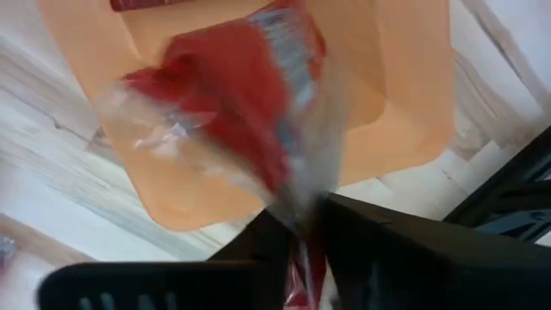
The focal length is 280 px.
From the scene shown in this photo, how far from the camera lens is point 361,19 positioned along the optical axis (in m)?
0.181

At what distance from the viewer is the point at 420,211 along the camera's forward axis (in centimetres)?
24.0

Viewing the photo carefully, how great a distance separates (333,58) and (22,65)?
8.14 inches

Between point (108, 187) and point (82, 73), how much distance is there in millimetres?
86

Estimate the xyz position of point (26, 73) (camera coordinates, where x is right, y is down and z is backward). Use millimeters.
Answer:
(-168, -56, -185)

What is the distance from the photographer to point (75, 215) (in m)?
0.226

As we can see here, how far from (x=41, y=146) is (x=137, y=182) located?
0.071m

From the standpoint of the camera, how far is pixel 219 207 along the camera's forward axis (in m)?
0.228

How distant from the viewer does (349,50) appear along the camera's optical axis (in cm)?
18.8

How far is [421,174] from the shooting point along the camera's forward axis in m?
0.227

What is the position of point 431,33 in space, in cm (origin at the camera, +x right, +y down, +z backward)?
(10.4, -8.4, -18.6)

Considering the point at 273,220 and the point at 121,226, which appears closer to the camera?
the point at 273,220

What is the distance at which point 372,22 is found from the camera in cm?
18.2

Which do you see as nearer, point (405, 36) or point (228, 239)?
point (405, 36)

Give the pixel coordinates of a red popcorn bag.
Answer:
(233, 113)

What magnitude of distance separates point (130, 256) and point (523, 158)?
13.24 inches

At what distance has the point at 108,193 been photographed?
0.219m

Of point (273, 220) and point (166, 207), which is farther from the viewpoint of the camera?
point (166, 207)
